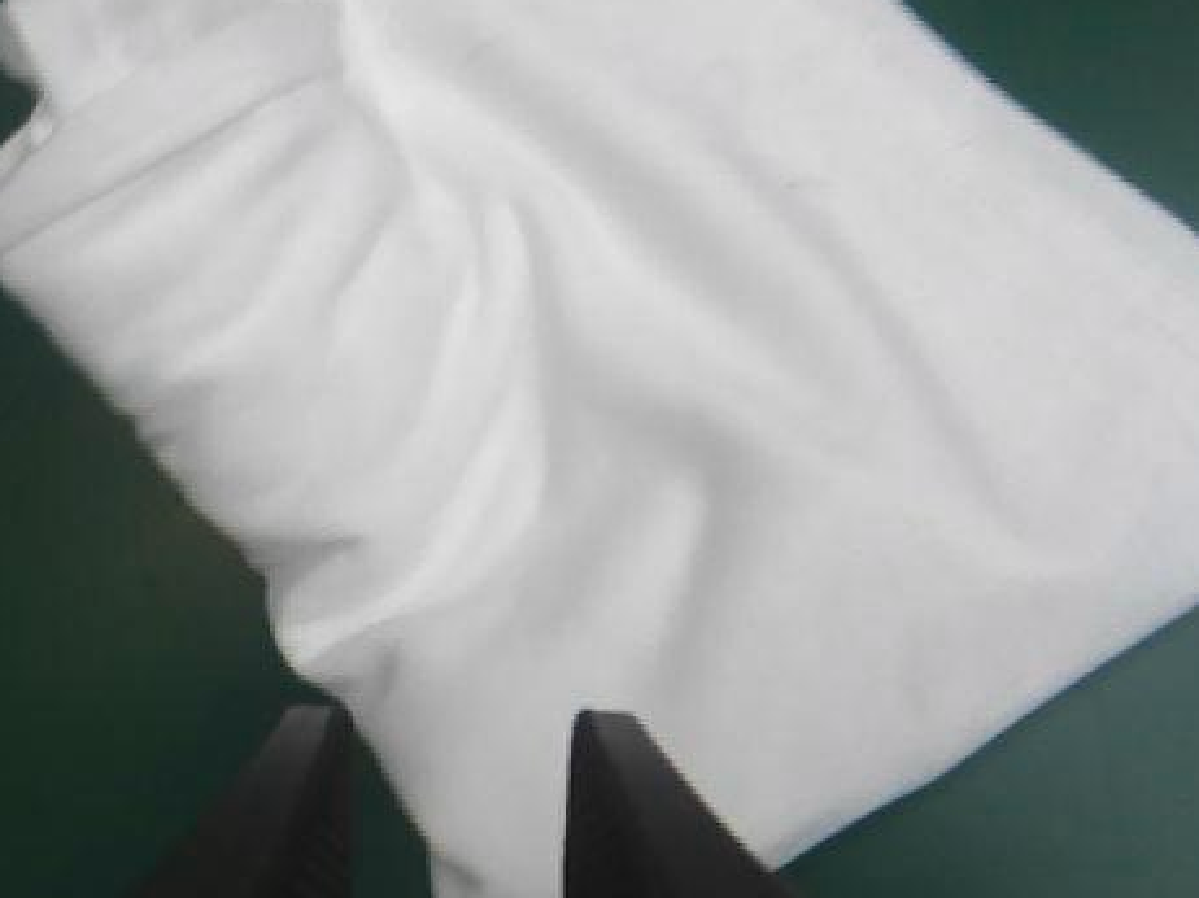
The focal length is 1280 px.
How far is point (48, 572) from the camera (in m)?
0.288
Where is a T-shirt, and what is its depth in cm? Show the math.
Location: (655, 369)
Edges: (234, 542), (934, 34)
Apparent size = √((934 − 234)² + (542 − 34)²) = 865 px
True size ≈ 17.7 cm
Depth = focal length × true size ÷ apparent size = 1280 × 17.7 ÷ 865 = 26.2 cm
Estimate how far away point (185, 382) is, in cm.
28.6
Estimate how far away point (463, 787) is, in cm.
24.6
